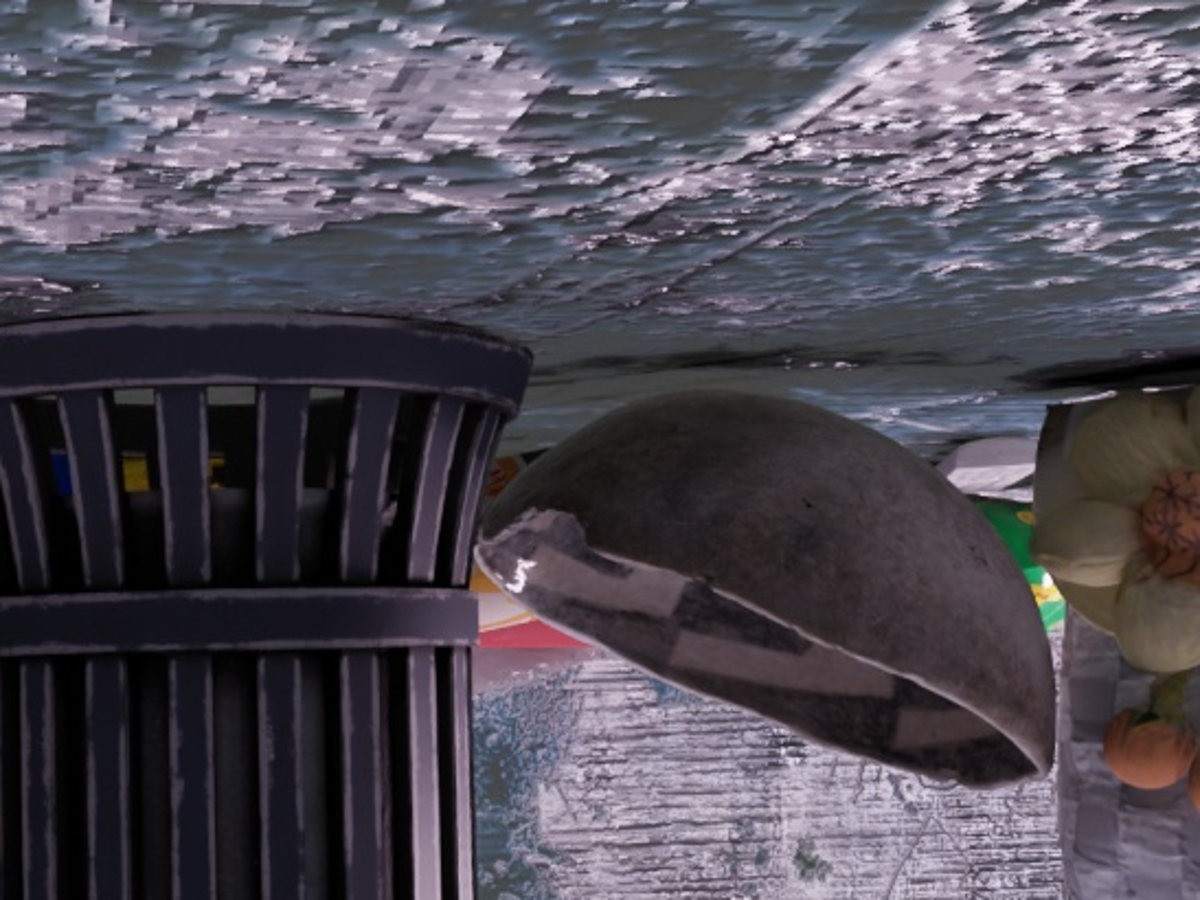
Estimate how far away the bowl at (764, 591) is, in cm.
59.3
